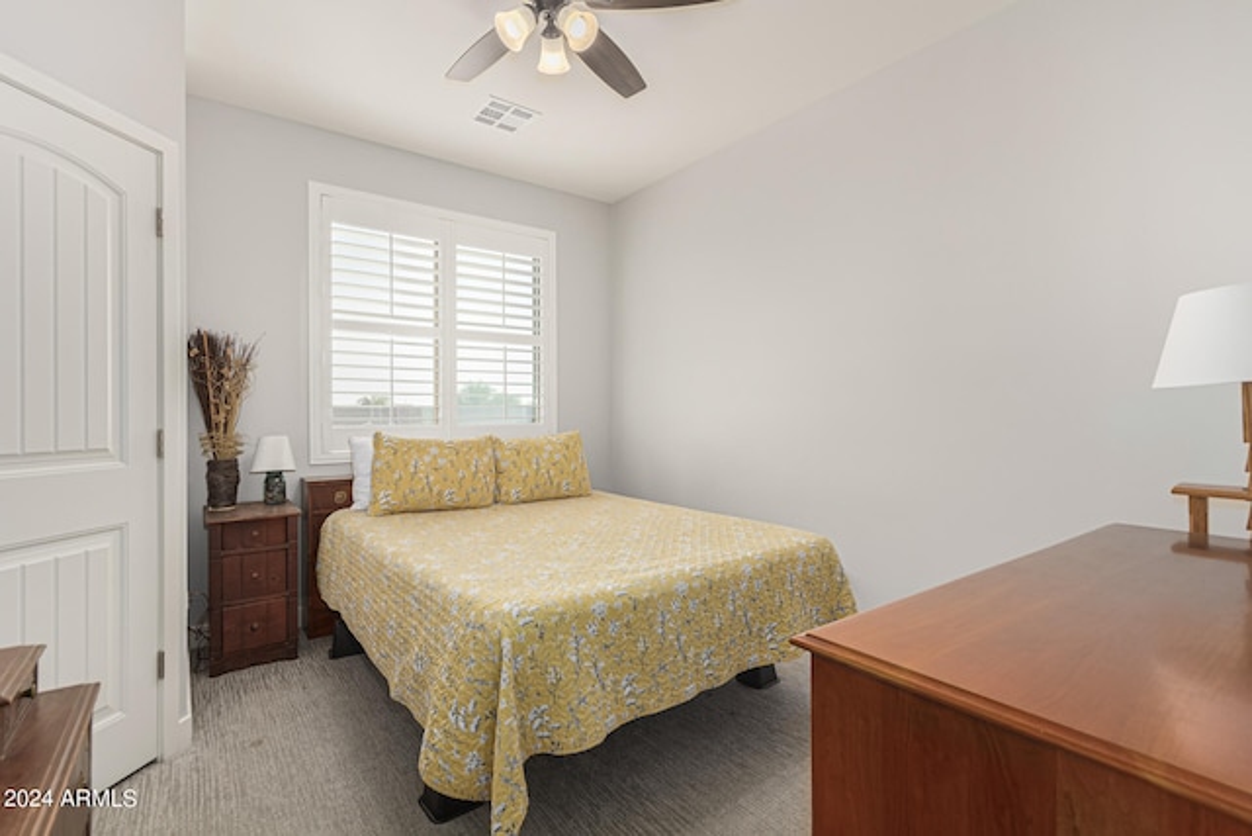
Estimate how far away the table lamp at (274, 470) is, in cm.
295.7
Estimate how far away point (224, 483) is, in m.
2.844
